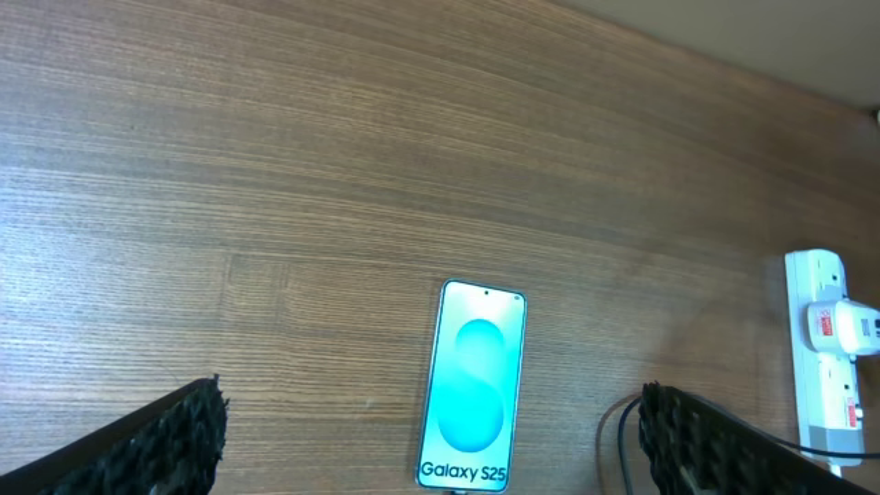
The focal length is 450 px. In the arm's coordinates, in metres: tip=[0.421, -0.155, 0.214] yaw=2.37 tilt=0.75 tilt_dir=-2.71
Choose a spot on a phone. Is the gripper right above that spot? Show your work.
Phone: at (469, 426)
Going straight down, the gripper lands at: (333, 368)
Offset right in the image ~ 0.097 m
Offset up in the image ~ -0.041 m
Image right, in the arm's axes = (cos(yaw), sin(yaw)) = (cos(2.37), sin(2.37)) = (-0.717, 0.697)
Image up, in the arm's axes = (-sin(yaw), cos(yaw)) = (-0.697, -0.717)
Move = offset right * image right + offset up * image up = 0.097 * (-0.717, 0.697) + (-0.041) * (-0.697, -0.717) = (-0.041, 0.097) m
Goal = tip + move = (0.421, -0.155) + (-0.041, 0.097) = (0.380, -0.058) m
Distance to move = sqrt((-0.041)**2 + 0.097**2) = 0.105 m
Lined up (within 0.02 m)? 0.105 >= 0.02, so no
